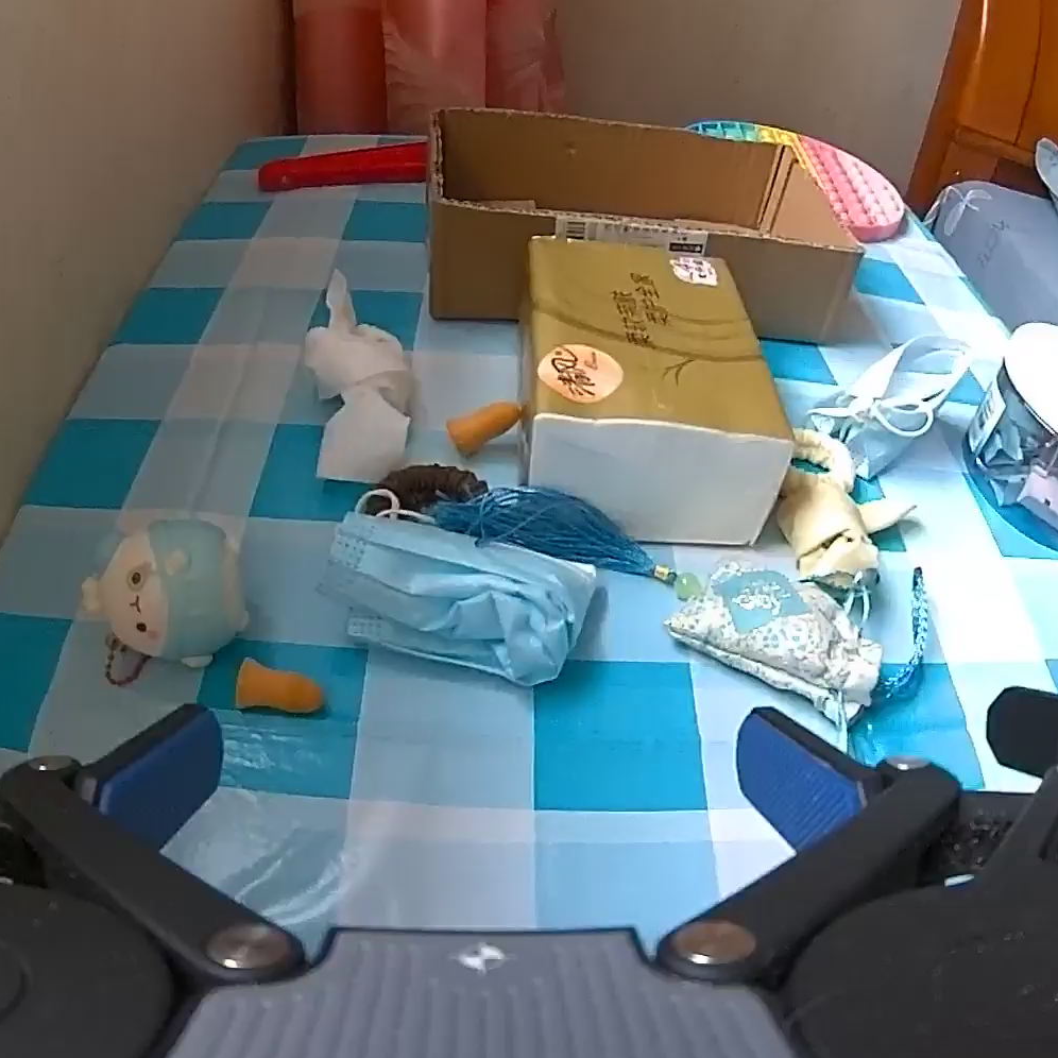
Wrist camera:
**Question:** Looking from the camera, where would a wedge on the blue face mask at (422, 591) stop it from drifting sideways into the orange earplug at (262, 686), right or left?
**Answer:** left

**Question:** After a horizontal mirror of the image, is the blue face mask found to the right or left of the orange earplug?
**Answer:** left

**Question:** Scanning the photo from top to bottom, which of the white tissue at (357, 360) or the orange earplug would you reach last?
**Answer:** the orange earplug

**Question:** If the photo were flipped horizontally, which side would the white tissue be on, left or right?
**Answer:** right

